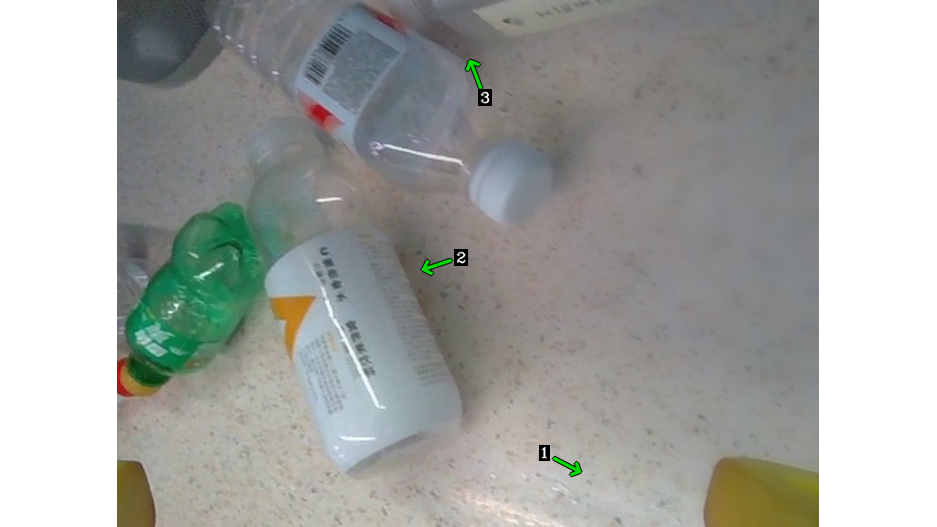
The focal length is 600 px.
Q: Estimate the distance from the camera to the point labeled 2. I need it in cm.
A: 30.7cm
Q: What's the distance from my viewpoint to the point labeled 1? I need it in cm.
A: 25.8cm
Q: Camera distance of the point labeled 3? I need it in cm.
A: 29.5cm
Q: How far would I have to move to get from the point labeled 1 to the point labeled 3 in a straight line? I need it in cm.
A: 19.8cm
